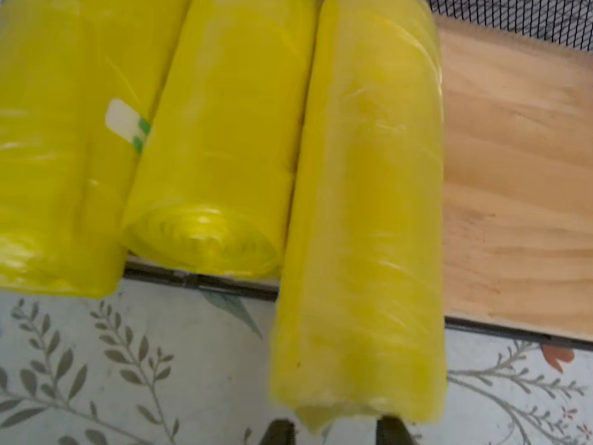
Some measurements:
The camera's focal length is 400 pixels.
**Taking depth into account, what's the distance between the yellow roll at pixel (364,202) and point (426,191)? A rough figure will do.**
2 centimeters

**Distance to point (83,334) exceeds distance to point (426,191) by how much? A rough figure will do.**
3 centimeters

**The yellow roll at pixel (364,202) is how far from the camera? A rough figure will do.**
10 centimeters

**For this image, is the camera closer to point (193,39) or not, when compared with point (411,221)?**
No

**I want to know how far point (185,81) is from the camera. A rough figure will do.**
12 centimeters

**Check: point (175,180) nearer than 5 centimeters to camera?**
No

